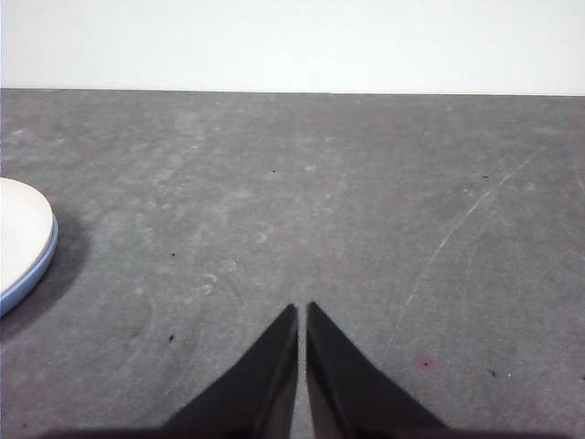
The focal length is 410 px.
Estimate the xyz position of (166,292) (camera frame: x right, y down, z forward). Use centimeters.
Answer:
(-9.7, 5.4, 30.1)

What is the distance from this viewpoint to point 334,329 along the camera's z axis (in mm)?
103

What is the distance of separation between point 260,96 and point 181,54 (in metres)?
0.146

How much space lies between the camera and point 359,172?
1.504 feet

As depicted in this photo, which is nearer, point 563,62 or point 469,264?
point 469,264

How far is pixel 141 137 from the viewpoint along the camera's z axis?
54.6cm

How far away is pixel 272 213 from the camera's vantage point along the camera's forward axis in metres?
0.390

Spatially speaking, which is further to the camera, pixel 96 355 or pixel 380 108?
pixel 380 108

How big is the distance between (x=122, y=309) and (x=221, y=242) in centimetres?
9.5

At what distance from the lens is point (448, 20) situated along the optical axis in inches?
24.47

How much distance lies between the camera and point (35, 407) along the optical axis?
0.742 ft

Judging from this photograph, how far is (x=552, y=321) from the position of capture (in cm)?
27.5

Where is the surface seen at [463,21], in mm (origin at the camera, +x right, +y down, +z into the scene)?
(246, -295, 620)

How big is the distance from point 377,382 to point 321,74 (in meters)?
0.659

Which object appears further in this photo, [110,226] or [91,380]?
[110,226]

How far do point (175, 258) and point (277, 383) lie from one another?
26.9cm

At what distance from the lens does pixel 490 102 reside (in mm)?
642

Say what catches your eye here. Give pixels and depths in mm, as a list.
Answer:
- white plate [20,231]: 340 mm
- blue plate [36,269]: 282 mm
